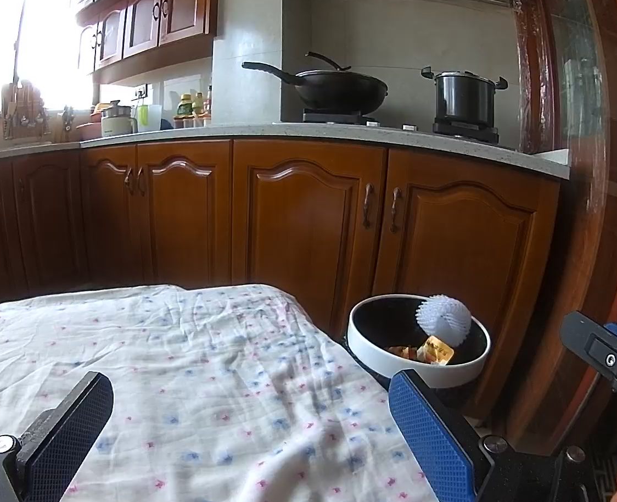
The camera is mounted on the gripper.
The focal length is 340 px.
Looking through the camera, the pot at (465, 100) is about 0.849 m away.
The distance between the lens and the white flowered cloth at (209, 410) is 0.271 m.
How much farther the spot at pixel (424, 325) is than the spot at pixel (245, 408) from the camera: 0.157 m.
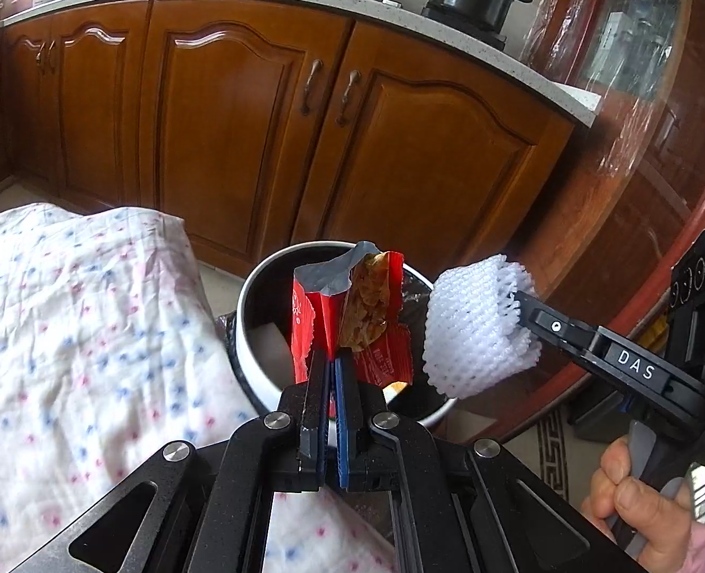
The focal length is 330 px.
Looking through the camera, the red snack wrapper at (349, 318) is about 0.127 m away.
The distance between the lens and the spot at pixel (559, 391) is 0.388 m.
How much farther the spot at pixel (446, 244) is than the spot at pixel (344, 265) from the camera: 0.534 m.
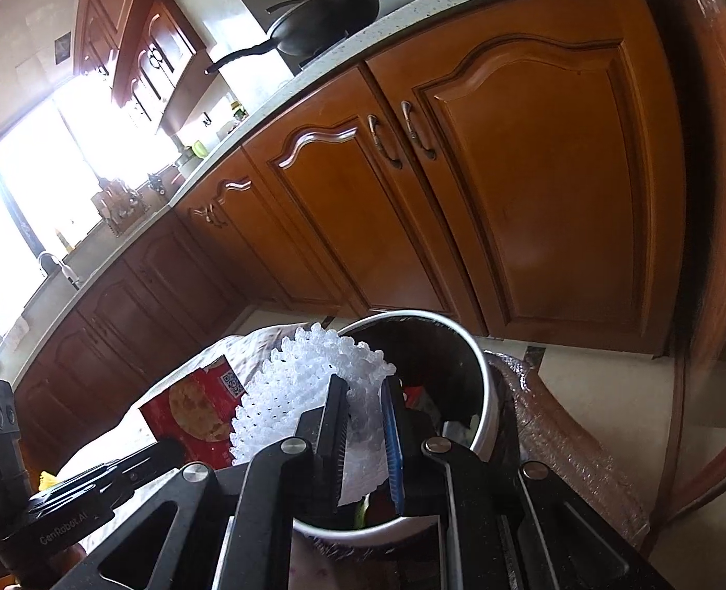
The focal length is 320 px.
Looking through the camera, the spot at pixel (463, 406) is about 0.283 m away.
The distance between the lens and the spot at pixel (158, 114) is 1.297 m.
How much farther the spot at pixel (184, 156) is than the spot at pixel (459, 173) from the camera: 0.886 m.
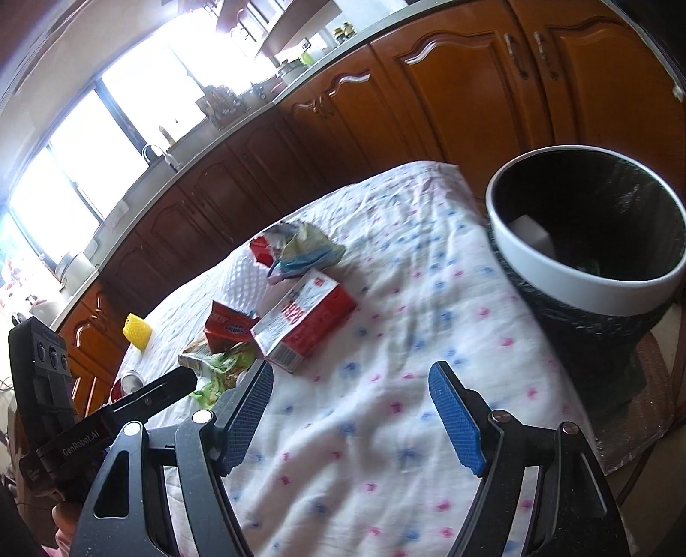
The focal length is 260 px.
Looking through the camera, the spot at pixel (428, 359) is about 0.157 m away.
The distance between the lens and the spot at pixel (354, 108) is 0.812 m.
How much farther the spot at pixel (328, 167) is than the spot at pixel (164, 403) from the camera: 1.242 m.
